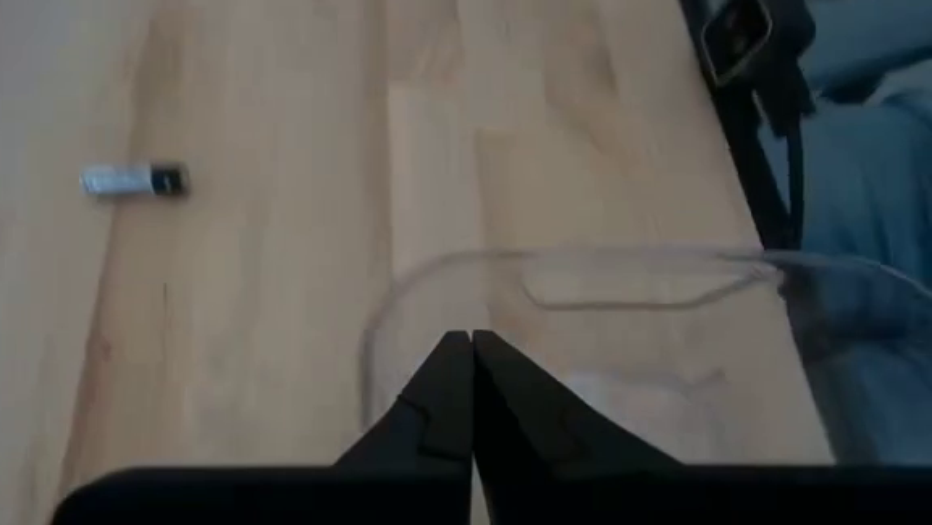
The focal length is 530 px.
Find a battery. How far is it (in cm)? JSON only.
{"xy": [154, 178], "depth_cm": 25.6}
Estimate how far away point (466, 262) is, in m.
0.26
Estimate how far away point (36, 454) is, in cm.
21.3
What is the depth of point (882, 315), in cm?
26.5
